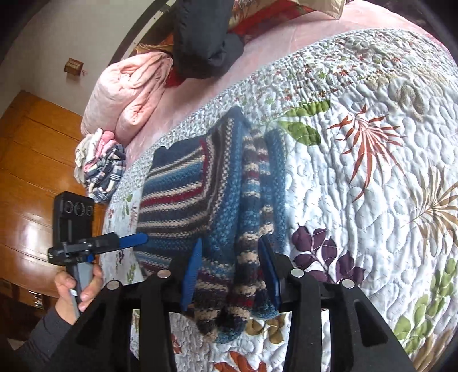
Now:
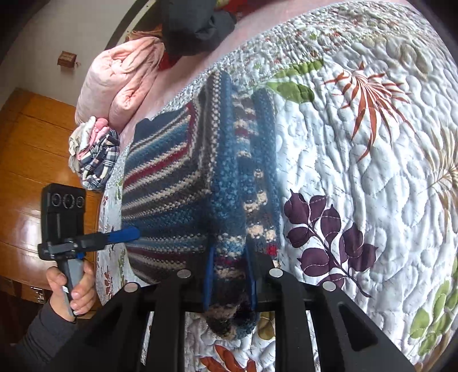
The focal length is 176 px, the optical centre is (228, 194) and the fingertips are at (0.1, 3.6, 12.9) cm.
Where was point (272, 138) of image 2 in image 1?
[282, 177]
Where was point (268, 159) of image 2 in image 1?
[278, 196]
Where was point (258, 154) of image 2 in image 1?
[269, 192]
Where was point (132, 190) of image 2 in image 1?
[147, 212]
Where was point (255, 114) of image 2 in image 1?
[268, 155]
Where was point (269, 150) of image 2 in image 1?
[279, 189]
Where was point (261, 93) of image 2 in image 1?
[274, 134]
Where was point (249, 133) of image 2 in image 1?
[261, 173]
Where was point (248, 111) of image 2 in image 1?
[261, 151]
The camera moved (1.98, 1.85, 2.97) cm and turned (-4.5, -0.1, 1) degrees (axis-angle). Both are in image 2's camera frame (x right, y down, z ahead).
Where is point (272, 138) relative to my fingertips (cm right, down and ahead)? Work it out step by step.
Match in image 1: (282, 177)
Lens distortion: too large to triangulate
Depth by eye ≈ 15.0 cm
Right of the camera ≈ 3.9 cm
Down from the camera ≈ -5.1 cm
Offset = (right, down, depth) - fingertips = (3.9, -5.1, 15.0) - (0.1, 3.6, 12.9) = (3.8, -8.7, 2.1) cm
If I closed now, would that point be between the fingertips? no
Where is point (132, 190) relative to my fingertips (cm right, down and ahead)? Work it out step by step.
Match in image 1: (147, 212)
Lens distortion: too large to triangulate
Depth by eye ≈ 23.1 cm
Right of the camera ≈ -14.2 cm
Down from the camera ≈ -0.6 cm
Offset = (right, down, depth) - fingertips = (-14.2, -0.6, 23.1) - (0.1, 3.6, 12.9) = (-14.3, -4.2, 10.2) cm
If I closed now, would that point be between the fingertips? no
